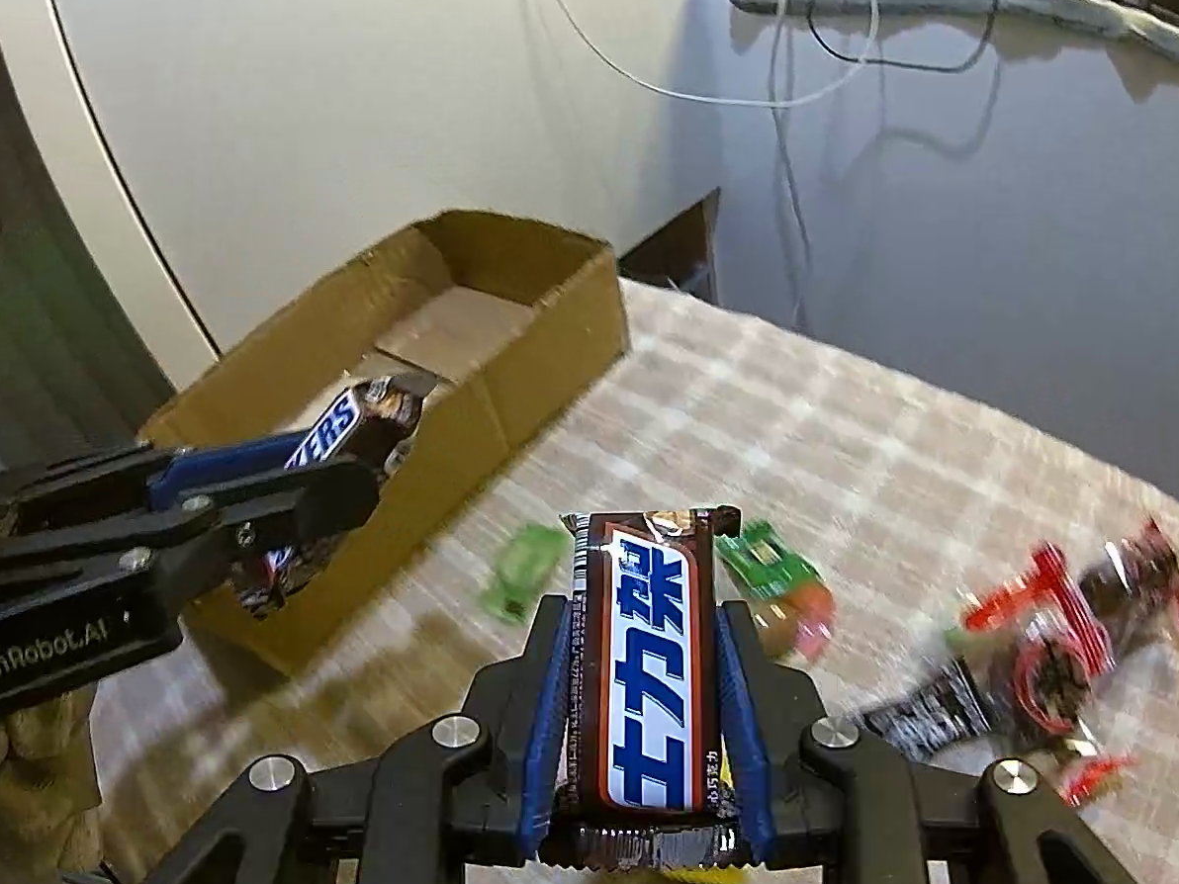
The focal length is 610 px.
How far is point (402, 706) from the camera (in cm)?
21.2
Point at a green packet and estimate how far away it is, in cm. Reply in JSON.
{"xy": [761, 563], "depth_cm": 22.4}
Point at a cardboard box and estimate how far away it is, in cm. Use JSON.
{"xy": [502, 362], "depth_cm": 25.6}
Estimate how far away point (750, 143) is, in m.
0.689
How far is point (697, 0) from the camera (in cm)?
56.2
